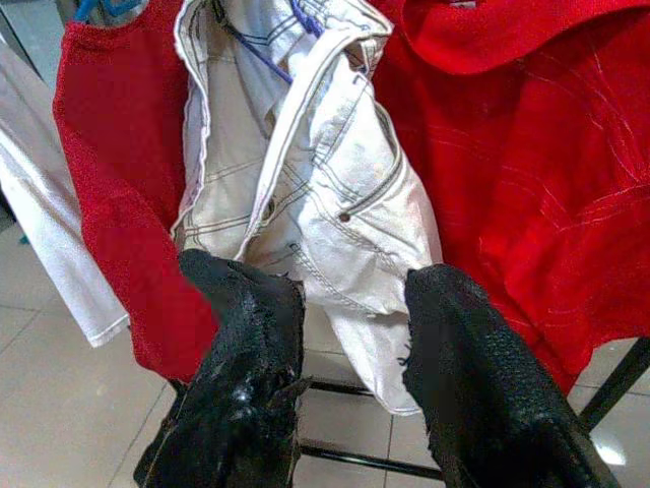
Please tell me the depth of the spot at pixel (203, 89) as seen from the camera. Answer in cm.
about 35.9 cm
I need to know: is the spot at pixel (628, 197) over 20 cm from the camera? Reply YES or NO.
YES
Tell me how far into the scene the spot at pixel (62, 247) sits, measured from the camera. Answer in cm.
about 41.4 cm
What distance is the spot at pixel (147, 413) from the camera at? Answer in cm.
about 91.0 cm
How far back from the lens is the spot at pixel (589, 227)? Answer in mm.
about 286 mm
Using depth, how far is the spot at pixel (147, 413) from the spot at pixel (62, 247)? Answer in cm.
about 63.8 cm
